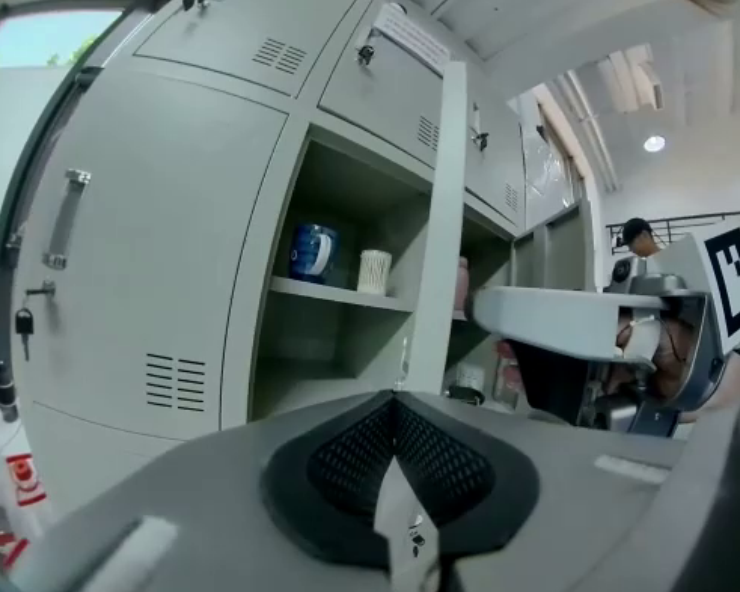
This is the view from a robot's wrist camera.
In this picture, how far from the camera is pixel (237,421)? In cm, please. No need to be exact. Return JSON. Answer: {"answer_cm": 24}
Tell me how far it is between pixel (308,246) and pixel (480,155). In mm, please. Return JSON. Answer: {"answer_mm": 428}
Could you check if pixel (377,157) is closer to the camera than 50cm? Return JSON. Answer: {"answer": true}
